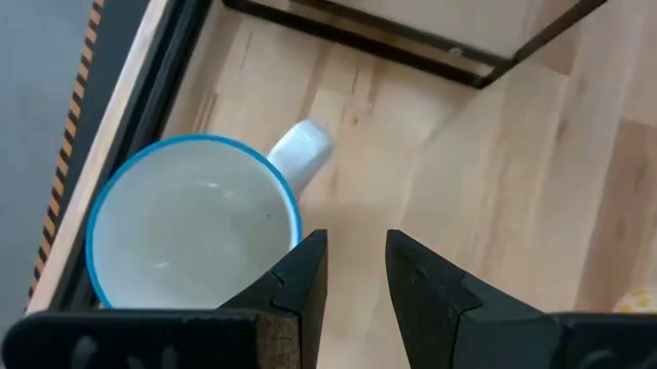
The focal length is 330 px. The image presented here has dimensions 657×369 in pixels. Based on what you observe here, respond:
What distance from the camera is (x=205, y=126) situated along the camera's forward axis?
23.9cm

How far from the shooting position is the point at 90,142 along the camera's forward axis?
9.27 inches

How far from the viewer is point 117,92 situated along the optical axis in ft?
0.740

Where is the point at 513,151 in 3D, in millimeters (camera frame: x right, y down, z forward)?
(135, -27, 243)

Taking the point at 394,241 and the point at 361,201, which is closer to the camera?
the point at 394,241

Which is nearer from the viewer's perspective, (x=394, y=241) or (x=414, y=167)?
(x=394, y=241)

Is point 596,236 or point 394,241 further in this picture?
point 596,236

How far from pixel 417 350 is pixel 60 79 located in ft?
2.740

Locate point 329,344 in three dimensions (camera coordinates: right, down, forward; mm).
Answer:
(-1, 109, 229)

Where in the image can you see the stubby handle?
(304, 151)

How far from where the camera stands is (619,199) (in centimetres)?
24.2

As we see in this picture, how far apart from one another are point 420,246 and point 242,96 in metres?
0.194

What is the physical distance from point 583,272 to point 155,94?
0.327 metres

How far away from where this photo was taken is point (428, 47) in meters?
0.233

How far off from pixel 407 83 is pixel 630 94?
0.171m

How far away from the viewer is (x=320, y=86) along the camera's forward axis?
24.4cm

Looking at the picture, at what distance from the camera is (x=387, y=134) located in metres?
0.242

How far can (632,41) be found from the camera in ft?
0.830
